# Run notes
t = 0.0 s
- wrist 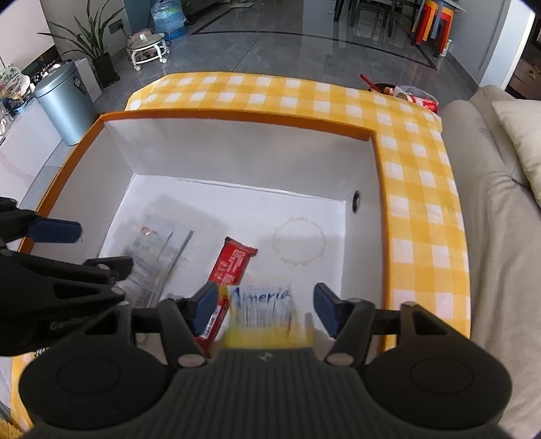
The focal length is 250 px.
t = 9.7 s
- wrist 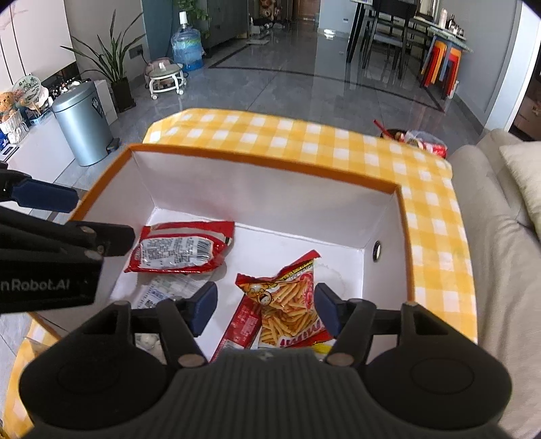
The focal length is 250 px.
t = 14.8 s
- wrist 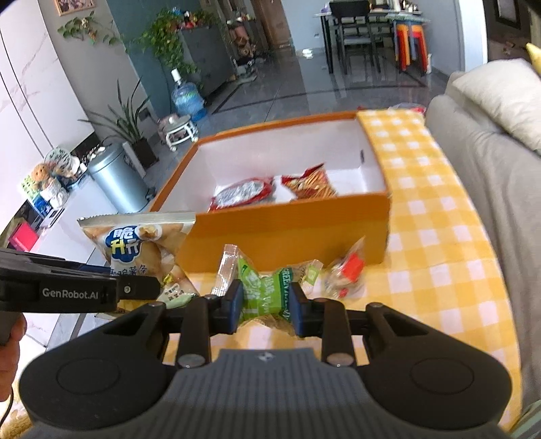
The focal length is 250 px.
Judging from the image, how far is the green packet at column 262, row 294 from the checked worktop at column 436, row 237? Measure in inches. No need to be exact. 11
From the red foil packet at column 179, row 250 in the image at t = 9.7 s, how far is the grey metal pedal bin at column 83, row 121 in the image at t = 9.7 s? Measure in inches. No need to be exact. 45
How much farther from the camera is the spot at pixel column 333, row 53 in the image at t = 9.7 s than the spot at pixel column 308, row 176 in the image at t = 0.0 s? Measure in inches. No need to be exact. 82
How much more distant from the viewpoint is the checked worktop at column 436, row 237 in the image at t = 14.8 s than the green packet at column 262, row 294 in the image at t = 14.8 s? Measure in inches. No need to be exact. 6
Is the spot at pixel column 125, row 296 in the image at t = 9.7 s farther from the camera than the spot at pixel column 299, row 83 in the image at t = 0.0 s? No
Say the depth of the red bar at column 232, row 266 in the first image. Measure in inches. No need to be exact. 10
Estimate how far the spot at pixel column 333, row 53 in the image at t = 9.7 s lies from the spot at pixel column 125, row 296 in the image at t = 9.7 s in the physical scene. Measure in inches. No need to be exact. 122
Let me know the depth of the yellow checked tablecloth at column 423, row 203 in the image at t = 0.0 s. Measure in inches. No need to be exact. 12
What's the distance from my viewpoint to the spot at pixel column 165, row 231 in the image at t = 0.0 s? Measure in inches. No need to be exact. 11
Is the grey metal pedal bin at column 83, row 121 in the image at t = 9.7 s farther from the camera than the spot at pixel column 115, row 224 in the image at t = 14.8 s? Yes
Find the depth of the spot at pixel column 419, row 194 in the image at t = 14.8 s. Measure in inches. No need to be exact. 14
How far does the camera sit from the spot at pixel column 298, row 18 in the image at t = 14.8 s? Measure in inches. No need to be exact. 131
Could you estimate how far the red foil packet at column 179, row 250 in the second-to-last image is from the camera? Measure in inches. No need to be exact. 10
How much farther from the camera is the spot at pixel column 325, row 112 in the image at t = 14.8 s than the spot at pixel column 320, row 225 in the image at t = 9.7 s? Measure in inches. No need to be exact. 55
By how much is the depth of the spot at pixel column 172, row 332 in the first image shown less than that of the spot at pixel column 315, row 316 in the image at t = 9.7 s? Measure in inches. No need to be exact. 5
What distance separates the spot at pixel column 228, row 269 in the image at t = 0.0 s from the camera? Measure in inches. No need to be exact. 10
